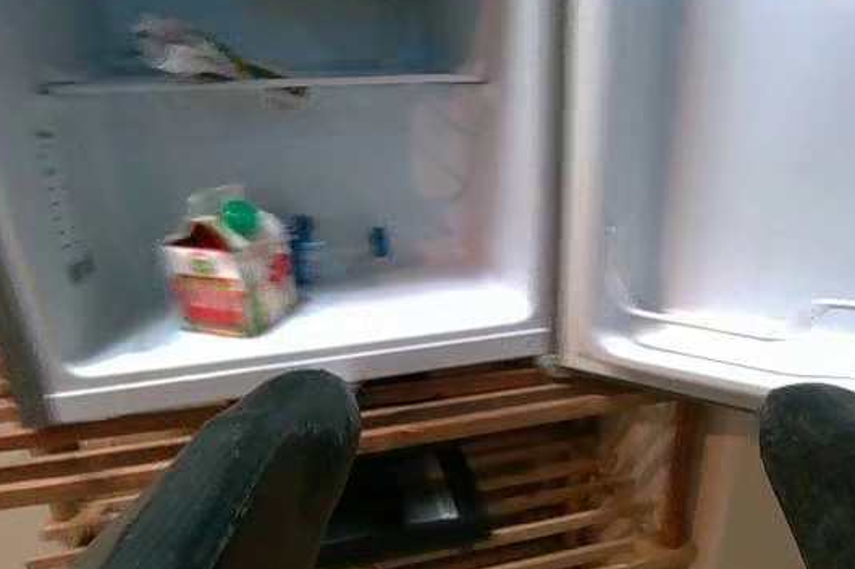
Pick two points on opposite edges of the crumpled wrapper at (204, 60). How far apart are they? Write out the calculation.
Actual size ≈ 3.3 cm
Opposite edges: (196, 79), (215, 37)
Size in pixels = √((215 - 196)² + (79 - 37)²) = 46 px
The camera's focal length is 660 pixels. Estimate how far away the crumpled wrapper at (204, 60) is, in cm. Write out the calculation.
Depth = focal length × actual size / size in pixels = 660 × 3.3 / 46 = 47.3 cm
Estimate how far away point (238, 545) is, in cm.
6.3
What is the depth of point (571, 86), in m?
0.429
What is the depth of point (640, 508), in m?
0.686
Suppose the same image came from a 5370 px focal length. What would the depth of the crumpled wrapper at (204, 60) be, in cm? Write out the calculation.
Depth = focal length × actual size / size in pixels = 5370 × 3.3 / 46 = 385.2 cm
